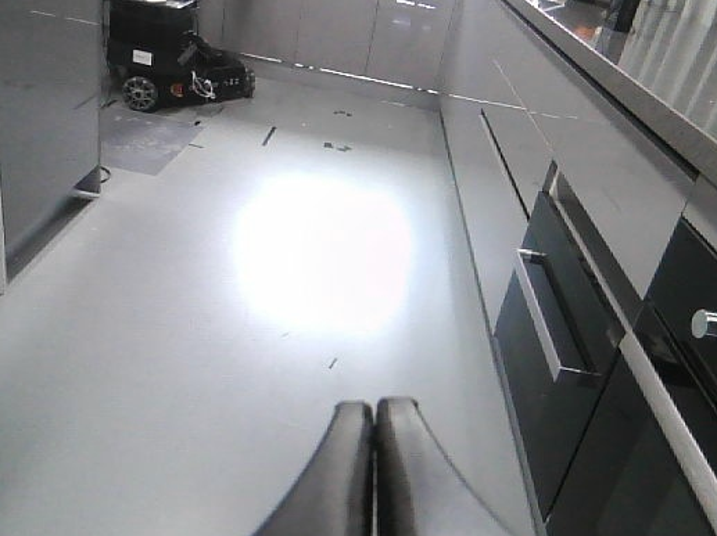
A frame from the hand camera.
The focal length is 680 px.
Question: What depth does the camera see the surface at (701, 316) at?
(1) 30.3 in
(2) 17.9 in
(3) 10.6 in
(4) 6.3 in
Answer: (1)

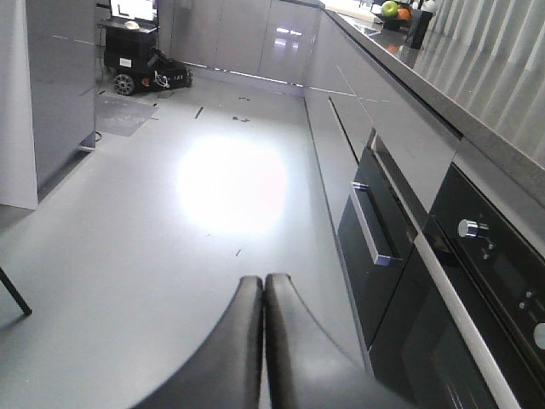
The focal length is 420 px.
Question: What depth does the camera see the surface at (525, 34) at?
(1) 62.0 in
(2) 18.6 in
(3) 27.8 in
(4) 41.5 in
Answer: (1)

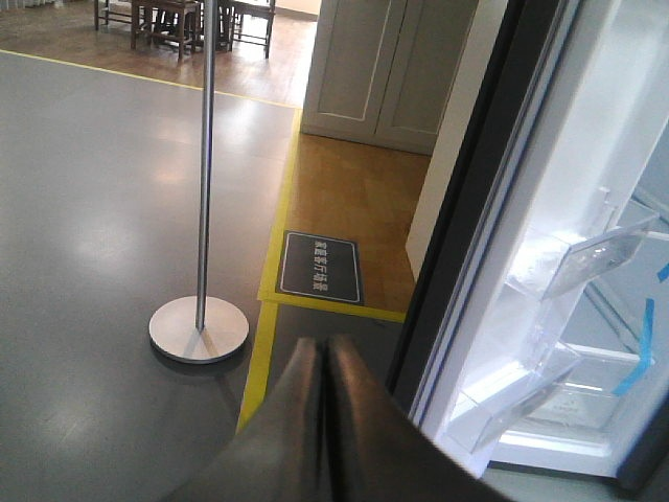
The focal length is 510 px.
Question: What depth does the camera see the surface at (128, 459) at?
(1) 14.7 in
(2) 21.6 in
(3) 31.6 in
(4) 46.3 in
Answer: (4)

